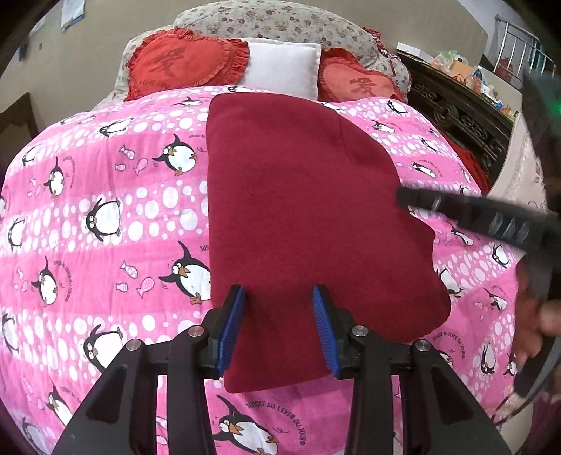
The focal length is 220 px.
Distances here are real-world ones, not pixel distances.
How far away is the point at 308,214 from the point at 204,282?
103mm

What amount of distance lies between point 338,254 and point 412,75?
135.1 centimetres

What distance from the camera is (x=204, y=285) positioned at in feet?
0.555

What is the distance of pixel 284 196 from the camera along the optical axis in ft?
0.477

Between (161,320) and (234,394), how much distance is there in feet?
0.269

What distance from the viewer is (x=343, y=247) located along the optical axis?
136 millimetres

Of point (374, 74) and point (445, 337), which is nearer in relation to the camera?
point (445, 337)

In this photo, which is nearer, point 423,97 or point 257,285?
point 257,285

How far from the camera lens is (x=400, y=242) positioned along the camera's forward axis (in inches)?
5.65

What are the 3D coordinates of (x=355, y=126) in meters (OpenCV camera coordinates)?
(0.077, -0.112, 0.192)

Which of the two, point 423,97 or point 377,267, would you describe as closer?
point 377,267

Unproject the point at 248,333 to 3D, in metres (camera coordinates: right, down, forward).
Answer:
(-0.018, 0.055, 0.110)

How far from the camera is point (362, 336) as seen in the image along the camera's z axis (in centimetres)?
6.8

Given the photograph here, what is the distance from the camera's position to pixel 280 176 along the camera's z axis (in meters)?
0.151

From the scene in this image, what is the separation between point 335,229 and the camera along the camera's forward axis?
141mm

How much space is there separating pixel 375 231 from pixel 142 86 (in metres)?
0.746

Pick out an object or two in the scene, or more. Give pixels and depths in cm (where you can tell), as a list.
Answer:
- floral headboard [280, 21]
- dark red garment [301, 217]: 14.1 cm
- white pillow [284, 68]: 54.3 cm
- pink penguin quilt [105, 217]: 17.6 cm

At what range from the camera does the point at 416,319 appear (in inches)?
4.69
